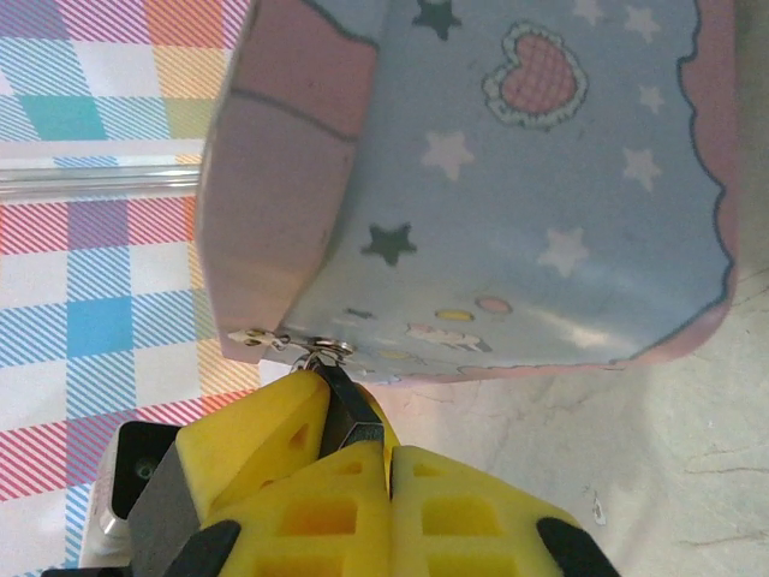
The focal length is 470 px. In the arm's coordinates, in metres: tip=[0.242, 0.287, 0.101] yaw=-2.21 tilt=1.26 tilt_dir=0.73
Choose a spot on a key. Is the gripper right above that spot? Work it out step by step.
Key: pixel (343, 398)
Going straight down, the gripper lands at: (715, 396)
Offset right in the image ≈ -0.020 m
Offset up in the image ≈ 0.005 m
Image right, in the arm's axes = (cos(yaw), sin(yaw)) = (cos(-2.21), sin(-2.21)) = (-0.597, -0.803)
Image up, in the arm's axes = (-sin(yaw), cos(yaw)) = (0.803, -0.597)
Move = offset right · image right + offset up · image up = -0.020 · (-0.597, -0.803) + 0.005 · (0.803, -0.597) = (0.016, 0.013) m
Goal = tip + move = (0.242, 0.287) + (0.016, 0.013) = (0.258, 0.300) m
Length of the move = √(0.016² + 0.013²) = 0.021 m
Lined up (within 0.02 m)? 0.021 ≥ 0.02, so no
